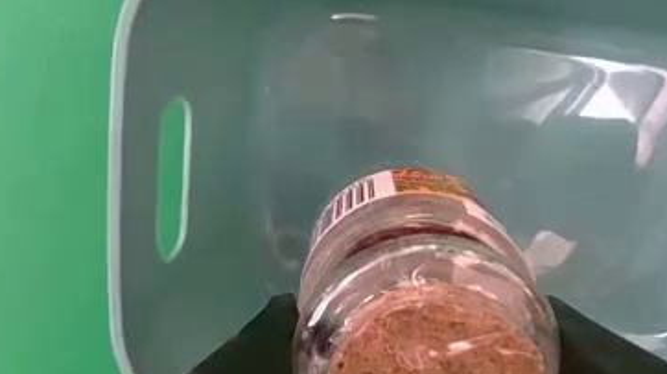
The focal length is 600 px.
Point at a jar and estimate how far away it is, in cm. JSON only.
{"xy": [426, 347], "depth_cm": 8.0}
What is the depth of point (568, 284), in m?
0.164
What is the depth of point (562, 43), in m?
0.147
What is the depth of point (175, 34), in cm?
10.8
